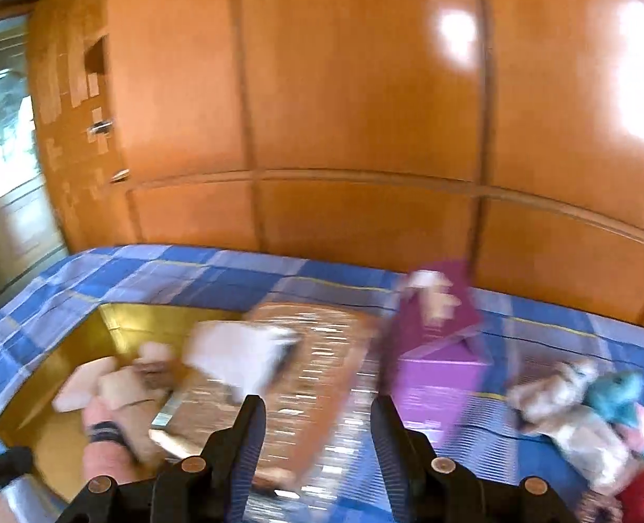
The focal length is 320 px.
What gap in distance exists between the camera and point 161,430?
173 mm

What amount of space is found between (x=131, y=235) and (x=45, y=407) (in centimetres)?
57.6

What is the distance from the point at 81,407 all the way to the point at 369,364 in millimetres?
313

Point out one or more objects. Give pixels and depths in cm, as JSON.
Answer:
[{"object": "ornate silver tissue box", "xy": [319, 371], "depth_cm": 20.5}]

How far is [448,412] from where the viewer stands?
217 mm

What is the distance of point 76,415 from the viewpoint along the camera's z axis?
0.920 feet

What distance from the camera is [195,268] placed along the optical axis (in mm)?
584

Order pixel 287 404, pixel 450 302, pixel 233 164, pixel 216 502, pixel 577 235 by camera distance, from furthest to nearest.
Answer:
1. pixel 233 164
2. pixel 577 235
3. pixel 450 302
4. pixel 287 404
5. pixel 216 502

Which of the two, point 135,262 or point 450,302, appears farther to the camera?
point 135,262

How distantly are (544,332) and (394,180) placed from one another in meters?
0.319

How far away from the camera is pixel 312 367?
0.208 metres

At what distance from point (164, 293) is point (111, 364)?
19.7 centimetres

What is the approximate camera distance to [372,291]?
0.475 metres

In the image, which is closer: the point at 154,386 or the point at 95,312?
the point at 154,386

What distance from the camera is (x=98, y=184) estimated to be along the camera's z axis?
4.160ft

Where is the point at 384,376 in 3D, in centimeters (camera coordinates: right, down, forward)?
(5.2, 9.3, 24.8)

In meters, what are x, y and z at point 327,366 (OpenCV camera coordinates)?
(0.004, 0.070, 0.208)

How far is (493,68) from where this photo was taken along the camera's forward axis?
1.134ft
